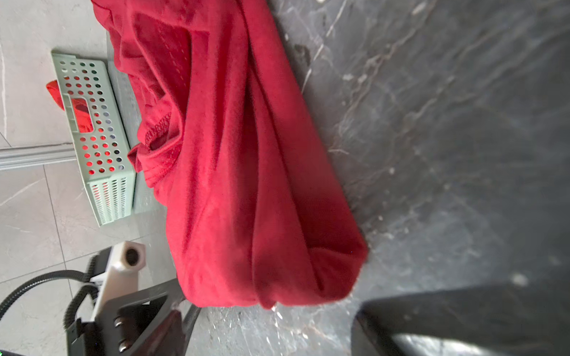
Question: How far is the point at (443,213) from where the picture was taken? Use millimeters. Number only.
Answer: 66

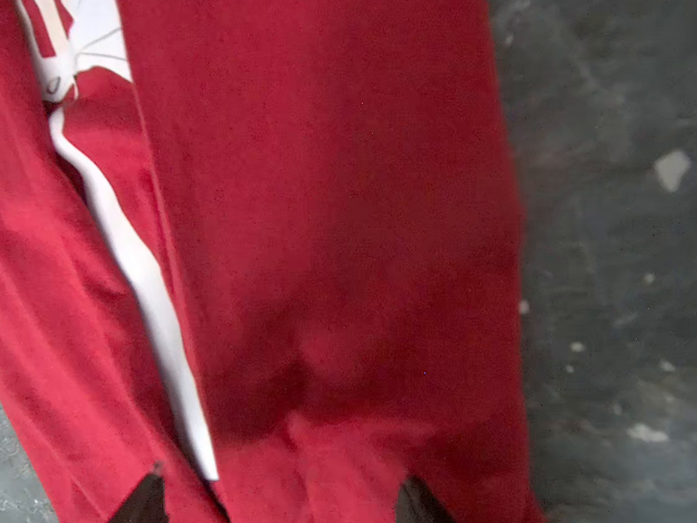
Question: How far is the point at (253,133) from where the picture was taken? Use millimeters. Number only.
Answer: 94

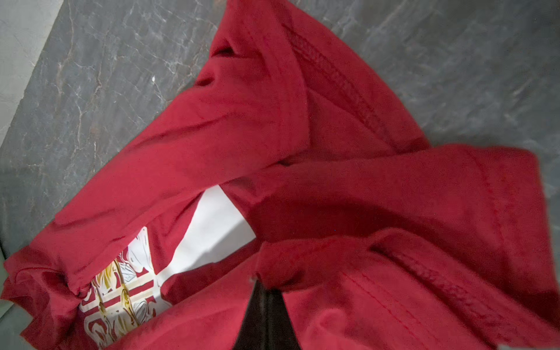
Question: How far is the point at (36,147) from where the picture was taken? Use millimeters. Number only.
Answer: 273

